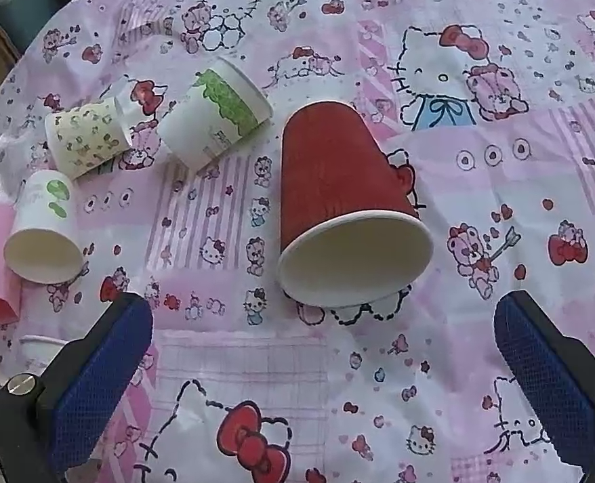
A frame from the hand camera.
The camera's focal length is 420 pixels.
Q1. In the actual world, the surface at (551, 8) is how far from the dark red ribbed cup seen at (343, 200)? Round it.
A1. 34 cm

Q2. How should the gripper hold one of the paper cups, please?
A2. Gently, to avoid crushing it.

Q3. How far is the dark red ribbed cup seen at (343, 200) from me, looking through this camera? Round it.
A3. 21 cm

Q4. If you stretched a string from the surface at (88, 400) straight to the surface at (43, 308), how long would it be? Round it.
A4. 29 cm

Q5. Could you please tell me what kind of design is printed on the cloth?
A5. The cloth is printed with cartoon cats and bears, along with bows, hearts and pink stripes.

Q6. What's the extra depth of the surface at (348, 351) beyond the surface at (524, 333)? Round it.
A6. 16 cm

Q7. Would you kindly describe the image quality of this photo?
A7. The photo is fairly soft and a little grainy, but the objects are still easy to make out.

